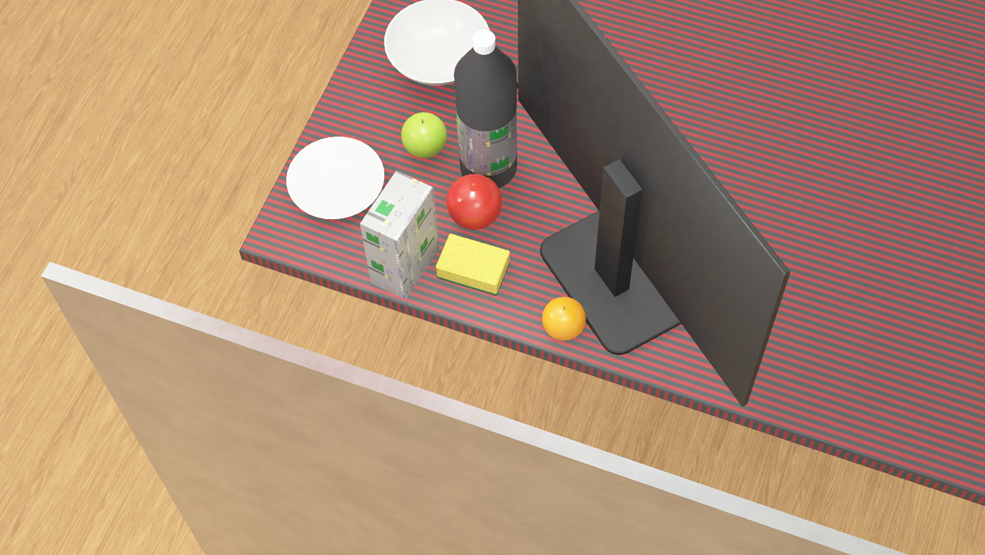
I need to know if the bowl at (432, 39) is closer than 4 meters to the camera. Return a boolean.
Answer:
true
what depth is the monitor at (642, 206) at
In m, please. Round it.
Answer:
1.9 meters
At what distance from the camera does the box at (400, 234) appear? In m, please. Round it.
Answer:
2.0 meters
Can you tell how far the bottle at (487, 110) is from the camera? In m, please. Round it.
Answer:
2.1 meters
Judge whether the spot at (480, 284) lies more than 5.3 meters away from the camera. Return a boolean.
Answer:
false
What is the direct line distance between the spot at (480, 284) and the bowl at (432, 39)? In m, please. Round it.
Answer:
0.5 meters
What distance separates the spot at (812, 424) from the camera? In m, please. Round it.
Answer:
2.0 meters
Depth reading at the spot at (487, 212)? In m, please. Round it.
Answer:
2.1 meters
